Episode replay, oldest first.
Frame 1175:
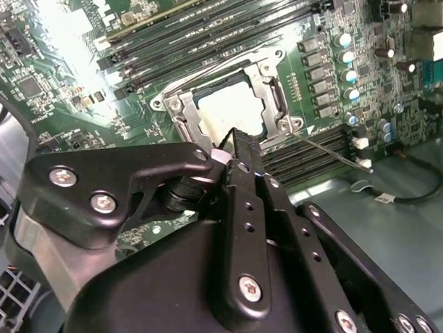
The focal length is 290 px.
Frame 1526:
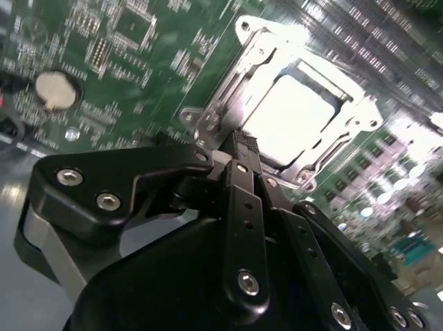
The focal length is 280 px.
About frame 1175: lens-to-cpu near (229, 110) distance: 0.210 meters
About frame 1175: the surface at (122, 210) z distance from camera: 0.074 meters
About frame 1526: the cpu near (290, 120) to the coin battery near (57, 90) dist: 0.127 meters
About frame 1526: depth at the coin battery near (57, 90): 0.143 meters
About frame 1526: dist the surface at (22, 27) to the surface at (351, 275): 0.182 meters
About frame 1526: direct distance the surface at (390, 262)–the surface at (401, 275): 0.011 meters
